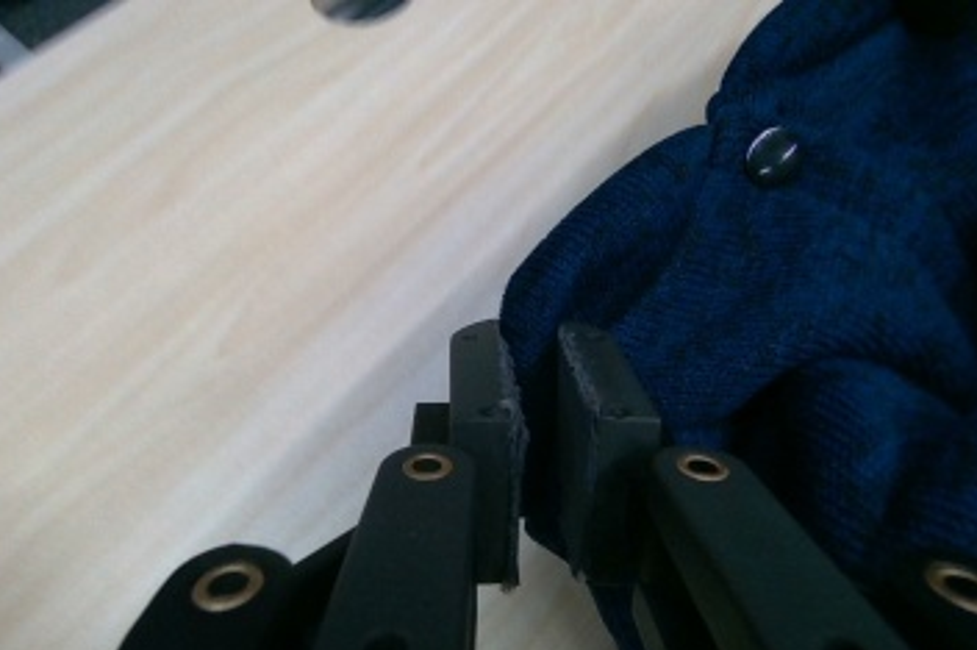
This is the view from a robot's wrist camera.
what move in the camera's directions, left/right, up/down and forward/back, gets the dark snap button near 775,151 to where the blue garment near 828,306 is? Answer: 0.1 centimeters to the right, 3.4 centimeters down, 1.7 centimeters back
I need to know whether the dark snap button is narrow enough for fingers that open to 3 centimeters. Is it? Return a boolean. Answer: true
